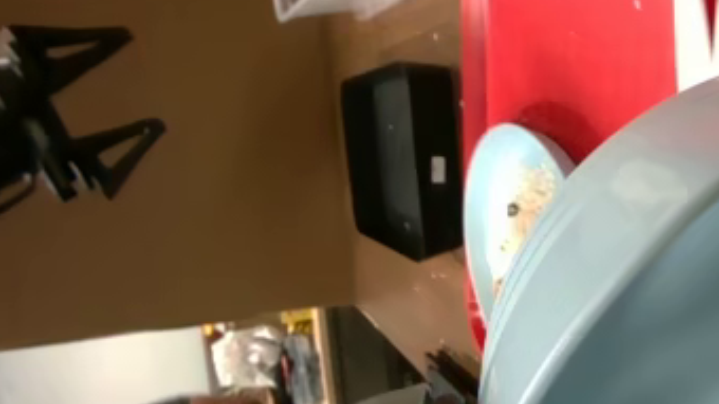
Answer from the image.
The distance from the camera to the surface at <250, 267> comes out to 43in.
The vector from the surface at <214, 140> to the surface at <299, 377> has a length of 55in.
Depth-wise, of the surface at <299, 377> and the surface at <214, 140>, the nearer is the surface at <214, 140>.
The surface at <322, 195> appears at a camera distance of 43in.
